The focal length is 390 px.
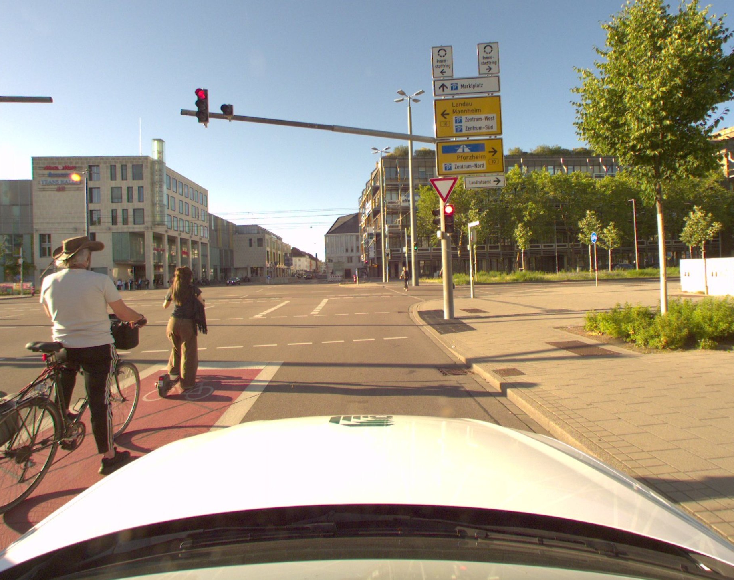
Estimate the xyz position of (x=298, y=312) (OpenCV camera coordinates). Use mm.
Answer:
(-2480, 785, 13961)

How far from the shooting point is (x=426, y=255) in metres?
66.3

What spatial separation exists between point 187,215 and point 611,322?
263 ft

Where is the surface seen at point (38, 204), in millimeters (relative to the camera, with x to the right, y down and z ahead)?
(-51059, -13011, 58173)

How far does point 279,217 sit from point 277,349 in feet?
100

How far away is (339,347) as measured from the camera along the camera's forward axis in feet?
24.6

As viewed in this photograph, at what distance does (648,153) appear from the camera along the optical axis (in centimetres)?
725

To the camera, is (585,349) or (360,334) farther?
(360,334)

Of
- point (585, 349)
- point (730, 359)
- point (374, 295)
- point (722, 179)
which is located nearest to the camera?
point (730, 359)

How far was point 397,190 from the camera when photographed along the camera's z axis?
2623 inches

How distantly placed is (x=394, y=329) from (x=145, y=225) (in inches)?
2473

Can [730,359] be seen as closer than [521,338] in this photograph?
Yes

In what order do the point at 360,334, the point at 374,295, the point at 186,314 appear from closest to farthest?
the point at 186,314
the point at 360,334
the point at 374,295

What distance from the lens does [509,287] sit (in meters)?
25.8

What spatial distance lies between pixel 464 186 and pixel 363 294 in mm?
12702

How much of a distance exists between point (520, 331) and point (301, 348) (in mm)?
4710

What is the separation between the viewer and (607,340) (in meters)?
7.24

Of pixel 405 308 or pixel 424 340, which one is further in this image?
pixel 405 308

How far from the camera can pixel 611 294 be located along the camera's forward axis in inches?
678

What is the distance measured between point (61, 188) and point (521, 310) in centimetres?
7146

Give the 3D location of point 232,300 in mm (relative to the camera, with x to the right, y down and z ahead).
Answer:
(-7275, 557, 20794)

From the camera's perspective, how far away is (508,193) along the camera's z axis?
57501mm

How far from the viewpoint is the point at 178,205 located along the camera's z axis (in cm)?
7090
